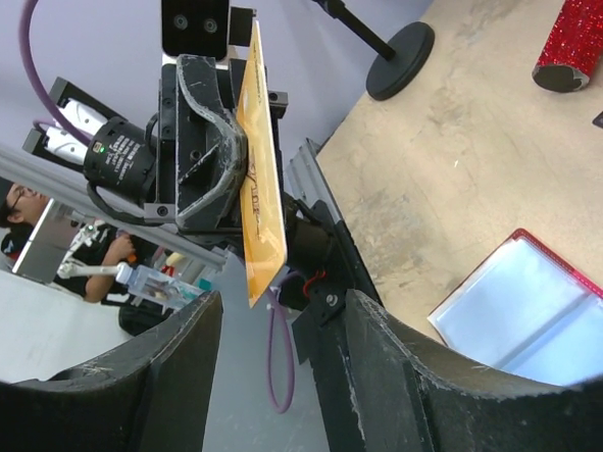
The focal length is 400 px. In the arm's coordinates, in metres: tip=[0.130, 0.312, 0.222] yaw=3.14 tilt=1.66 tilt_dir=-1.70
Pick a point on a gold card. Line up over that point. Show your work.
Gold card: pixel (263, 230)
Spot straight below the gripper: (568, 436)
Error right in the image ≈ 0.028 m (measured in the arm's xy plane; from this camera angle, the point appears left of the landing spot)
Error up in the image ≈ -0.006 m (measured in the arm's xy plane; from this camera angle, the point appears above the landing spot)
Image right, in the arm's axes = (cos(yaw), sin(yaw)) = (cos(3.14), sin(3.14)) = (-1.000, 0.002)
Image up, in the arm's axes = (-sin(yaw), cos(yaw)) = (-0.002, -1.000)
Move = error right × image right + error up × image up = 0.028 × (-1.000, 0.002) + (-0.006) × (-0.002, -1.000) = (-0.028, 0.006) m
Goal = tip + move = (0.130, 0.312) + (-0.028, 0.006) = (0.102, 0.318) m
Distance to move = √((-0.028)² + 0.006²) = 0.029 m
Already lined up (within 0.02 m)? 0.029 ≥ 0.02, so no
